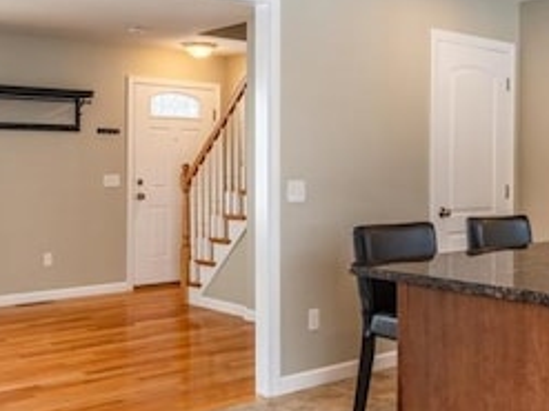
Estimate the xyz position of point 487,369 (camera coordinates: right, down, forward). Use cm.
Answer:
(60, 46, 209)

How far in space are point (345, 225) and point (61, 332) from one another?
2632mm

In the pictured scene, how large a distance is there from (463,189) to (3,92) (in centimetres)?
423

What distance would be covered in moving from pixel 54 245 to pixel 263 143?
12.7 feet

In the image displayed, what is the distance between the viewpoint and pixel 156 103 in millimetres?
8035

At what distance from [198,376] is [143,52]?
4187mm

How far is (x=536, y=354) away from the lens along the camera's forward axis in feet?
6.41

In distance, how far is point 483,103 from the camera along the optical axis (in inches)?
204

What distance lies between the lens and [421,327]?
7.55ft

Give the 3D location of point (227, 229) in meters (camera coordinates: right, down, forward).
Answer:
(-0.39, 0.21, 6.78)

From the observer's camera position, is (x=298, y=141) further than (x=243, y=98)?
No

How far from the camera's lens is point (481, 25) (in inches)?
203

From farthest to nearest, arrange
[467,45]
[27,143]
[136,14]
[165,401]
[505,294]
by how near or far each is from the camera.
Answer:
[27,143], [136,14], [467,45], [165,401], [505,294]

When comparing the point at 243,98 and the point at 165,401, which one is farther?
the point at 243,98

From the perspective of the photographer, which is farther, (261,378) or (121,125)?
(121,125)

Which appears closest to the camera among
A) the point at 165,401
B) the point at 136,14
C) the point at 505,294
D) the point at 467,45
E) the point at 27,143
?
the point at 505,294

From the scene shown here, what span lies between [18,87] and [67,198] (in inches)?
44.0

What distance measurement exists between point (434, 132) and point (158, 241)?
4.00m

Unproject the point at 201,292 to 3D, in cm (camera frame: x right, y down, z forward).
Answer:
(-64, 78, 707)

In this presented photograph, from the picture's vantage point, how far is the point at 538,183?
5.32 m

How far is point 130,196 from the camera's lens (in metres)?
7.90

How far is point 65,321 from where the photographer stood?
642 cm

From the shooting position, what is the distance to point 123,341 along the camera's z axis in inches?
224
